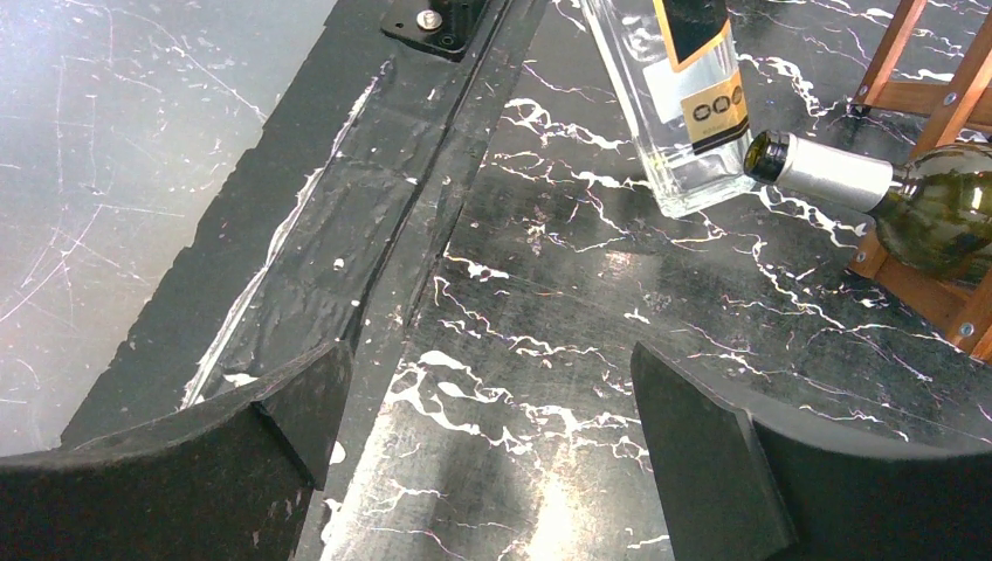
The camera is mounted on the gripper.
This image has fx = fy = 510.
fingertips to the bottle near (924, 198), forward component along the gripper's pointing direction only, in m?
0.122
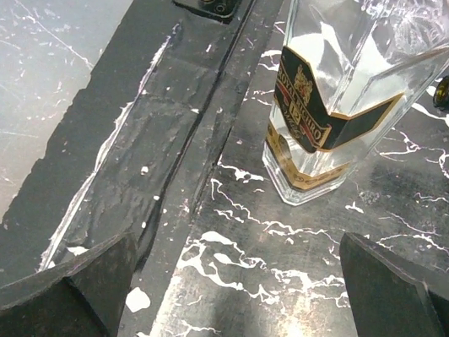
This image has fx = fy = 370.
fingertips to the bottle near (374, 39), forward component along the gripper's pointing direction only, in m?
0.073
